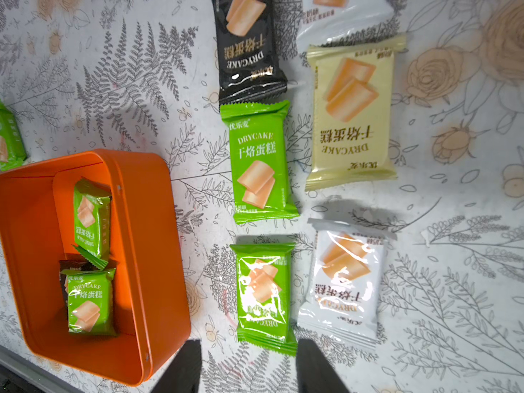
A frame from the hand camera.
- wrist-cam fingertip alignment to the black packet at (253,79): 0.1 in right, then 3.6 in up
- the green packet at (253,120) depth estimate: 6.7 in
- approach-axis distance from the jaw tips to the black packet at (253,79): 4.9 in
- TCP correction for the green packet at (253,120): 0.1 in right, then 2.7 in up
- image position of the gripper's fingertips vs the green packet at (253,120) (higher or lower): lower
